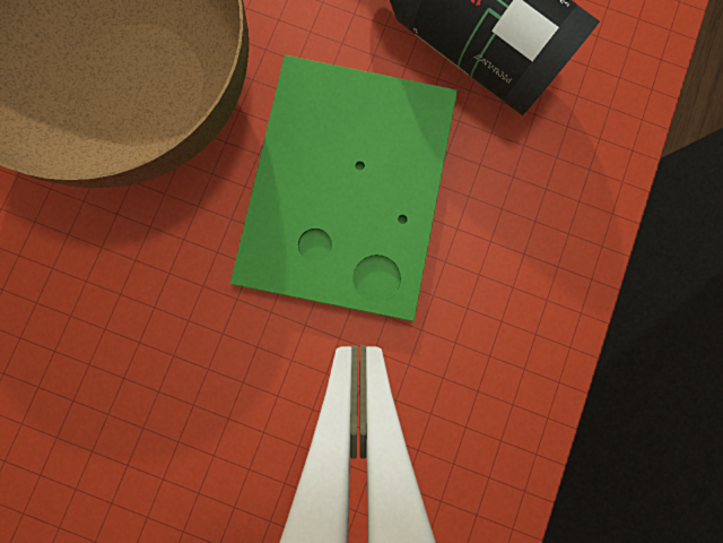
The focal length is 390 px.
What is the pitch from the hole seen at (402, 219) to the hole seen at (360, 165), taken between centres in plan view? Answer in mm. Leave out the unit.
43

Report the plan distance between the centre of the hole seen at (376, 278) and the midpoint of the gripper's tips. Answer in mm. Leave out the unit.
36

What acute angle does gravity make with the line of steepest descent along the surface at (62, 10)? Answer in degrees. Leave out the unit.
53

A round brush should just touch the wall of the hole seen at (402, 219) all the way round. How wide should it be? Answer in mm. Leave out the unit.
6

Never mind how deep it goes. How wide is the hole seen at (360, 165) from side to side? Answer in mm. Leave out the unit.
6

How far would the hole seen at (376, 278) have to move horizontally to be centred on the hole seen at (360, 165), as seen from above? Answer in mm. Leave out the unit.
72

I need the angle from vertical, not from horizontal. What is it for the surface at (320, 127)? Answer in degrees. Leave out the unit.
90

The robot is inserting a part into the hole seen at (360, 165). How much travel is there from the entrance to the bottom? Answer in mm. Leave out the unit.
6

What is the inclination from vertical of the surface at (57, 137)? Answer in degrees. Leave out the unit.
54

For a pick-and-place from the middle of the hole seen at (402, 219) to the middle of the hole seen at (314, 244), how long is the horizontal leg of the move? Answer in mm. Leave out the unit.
56

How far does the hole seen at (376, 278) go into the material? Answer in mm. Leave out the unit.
4

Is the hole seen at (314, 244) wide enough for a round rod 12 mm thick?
Yes

